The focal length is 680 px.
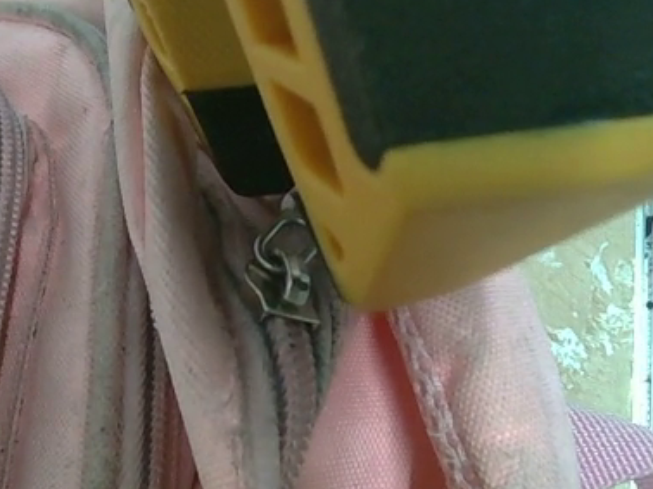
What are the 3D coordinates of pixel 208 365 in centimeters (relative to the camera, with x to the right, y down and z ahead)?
(-1.5, 1.5, 8.2)

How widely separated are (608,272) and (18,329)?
0.567 feet

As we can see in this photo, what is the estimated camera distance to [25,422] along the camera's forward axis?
0.362ft

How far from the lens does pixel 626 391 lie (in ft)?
0.653

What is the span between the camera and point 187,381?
82 mm

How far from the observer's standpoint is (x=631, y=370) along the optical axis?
20.2 cm

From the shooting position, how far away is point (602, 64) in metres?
0.040

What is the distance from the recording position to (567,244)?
0.222 metres

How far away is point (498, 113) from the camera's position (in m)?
0.038

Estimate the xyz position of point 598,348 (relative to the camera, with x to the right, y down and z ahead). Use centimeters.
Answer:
(7.9, 3.1, 20.6)

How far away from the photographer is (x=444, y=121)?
38 mm

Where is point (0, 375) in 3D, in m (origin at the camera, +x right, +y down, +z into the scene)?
(-0.056, 0.023, 0.111)

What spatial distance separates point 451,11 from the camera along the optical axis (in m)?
0.036

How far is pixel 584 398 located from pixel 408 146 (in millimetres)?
183

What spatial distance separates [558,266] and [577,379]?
0.036 metres
